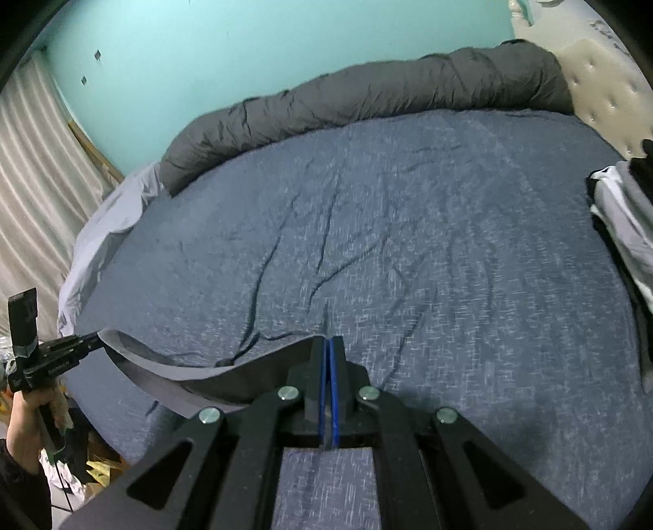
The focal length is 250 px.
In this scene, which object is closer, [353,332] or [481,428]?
[481,428]

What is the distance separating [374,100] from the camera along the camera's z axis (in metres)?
0.66

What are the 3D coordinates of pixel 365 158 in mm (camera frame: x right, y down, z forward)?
(96, -311, 580)

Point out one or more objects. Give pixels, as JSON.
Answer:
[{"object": "garment", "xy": [245, 383]}, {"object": "pale cloth", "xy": [106, 228]}]

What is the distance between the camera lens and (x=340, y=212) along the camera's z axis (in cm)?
48.2

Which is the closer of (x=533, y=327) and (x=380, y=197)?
(x=533, y=327)

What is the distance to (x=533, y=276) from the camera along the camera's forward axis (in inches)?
10.51

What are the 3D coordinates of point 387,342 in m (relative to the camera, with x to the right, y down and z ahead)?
(0.076, 0.079, 0.310)

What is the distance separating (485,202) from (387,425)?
1.457ft

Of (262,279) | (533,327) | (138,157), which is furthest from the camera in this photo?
(138,157)

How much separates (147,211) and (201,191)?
47.1 centimetres

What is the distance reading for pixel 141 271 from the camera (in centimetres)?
66.3

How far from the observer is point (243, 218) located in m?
0.59

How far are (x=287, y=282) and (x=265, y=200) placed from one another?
0.29m

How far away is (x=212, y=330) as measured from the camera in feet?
1.39

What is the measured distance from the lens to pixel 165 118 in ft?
3.44

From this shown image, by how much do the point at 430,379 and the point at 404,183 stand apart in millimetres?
381

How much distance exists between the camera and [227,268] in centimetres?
50.0
